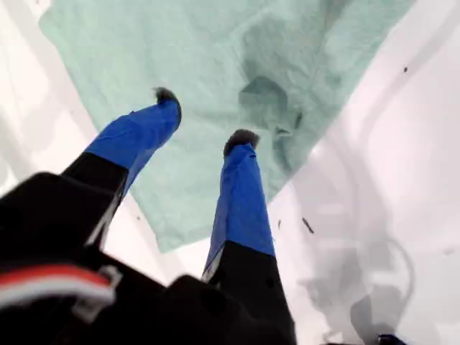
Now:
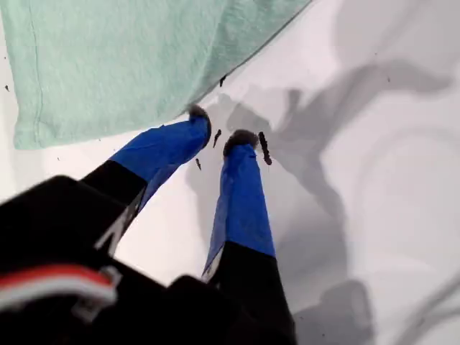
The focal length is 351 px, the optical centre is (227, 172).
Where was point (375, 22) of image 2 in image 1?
[368, 132]
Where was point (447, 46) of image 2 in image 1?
[406, 136]
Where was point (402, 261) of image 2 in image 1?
[423, 242]
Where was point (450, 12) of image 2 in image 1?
[402, 122]
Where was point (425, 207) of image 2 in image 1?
[424, 211]
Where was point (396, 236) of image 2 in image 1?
[415, 229]
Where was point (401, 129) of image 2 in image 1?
[398, 176]
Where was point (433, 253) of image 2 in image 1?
[437, 233]
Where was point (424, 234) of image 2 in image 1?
[429, 225]
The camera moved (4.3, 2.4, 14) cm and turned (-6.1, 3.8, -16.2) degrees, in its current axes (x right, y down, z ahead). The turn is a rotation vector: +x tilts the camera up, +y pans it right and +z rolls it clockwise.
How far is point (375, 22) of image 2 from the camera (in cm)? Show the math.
Match in image 1: (368, 132)
Lens distortion: small
Without the rotation = (368, 132) rotated by (6.1, -3.8, 16.2) degrees = (354, 133)
Parallax in y = 133 - 22 = 111 px
Pixels from centre = 133 - 172 = -39 px
Depth = (focal length × move down - pixels from centre × move ahead) / parallax = (351 × 2.4 - (-39) × 14) / 111 = (842.4 - (-546)) / 111 = 1388.4 / 111 = 12.5 cm
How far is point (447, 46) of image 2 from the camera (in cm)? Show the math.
Match in image 1: (406, 136)
Lens distortion: small
Without the rotation = (406, 136) rotated by (6.1, -3.8, 16.2) degrees = (387, 147)
Parallax in y = 147 - 46 = 101 px
Pixels from centre = 147 - 172 = -25 px
Depth = (focal length × move down - pixels from centre × move ahead) / parallax = (351 × 2.4 - (-25) × 14) / 101 = (842.4 - (-350)) / 101 = 1192.4 / 101 = 11.8 cm
